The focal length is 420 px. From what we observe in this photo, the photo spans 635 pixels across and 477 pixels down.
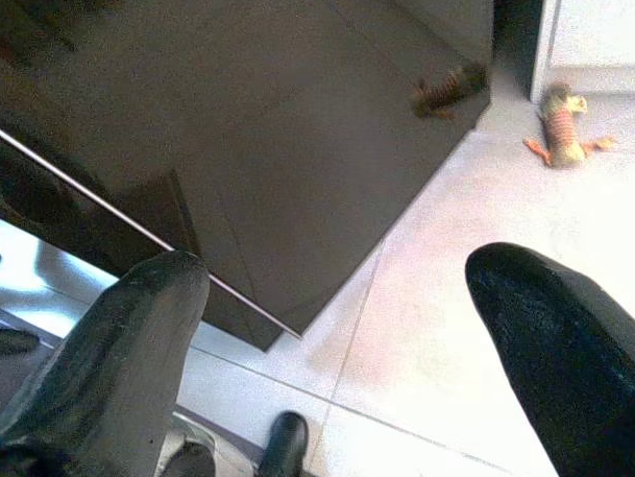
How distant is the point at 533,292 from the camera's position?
0.259 ft

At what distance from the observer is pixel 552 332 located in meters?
0.07

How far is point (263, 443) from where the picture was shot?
2.179ft

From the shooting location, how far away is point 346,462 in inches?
24.01

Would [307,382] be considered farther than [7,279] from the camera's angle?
No

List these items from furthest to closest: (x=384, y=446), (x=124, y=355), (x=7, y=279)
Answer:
(x=7, y=279) → (x=384, y=446) → (x=124, y=355)

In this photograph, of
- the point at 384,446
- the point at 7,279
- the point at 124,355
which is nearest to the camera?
the point at 124,355

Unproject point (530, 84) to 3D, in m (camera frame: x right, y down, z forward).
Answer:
(0.409, -0.297, 0.806)

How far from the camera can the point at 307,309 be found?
0.73 meters

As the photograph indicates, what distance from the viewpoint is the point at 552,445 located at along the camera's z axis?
7.7cm

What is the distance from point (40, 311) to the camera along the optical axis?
1015mm

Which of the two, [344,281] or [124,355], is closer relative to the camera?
[124,355]

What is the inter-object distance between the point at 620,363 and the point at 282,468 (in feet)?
2.10

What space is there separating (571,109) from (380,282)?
0.47 meters

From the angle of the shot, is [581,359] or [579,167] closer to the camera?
[581,359]

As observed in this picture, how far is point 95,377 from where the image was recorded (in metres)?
0.06

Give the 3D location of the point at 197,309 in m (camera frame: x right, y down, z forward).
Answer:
(-0.027, 0.016, 0.095)

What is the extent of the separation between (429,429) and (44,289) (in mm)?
968

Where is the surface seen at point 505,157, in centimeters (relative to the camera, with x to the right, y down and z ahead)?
(34.7, -15.1, 77.9)

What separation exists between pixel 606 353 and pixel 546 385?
0.02 meters

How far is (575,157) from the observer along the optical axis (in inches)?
29.10

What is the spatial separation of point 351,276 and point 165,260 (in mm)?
668
